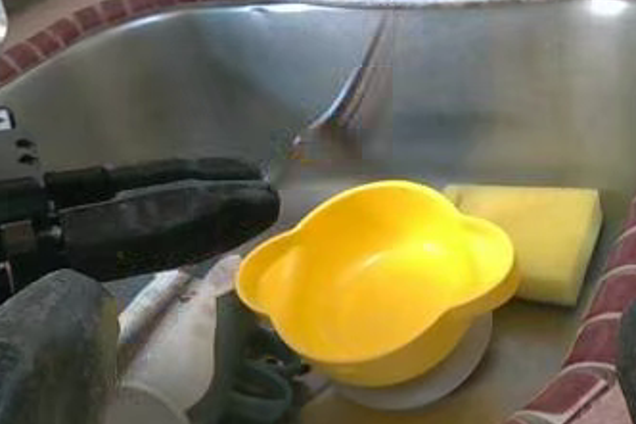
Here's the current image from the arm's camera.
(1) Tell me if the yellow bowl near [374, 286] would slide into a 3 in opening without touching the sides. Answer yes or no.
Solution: No.
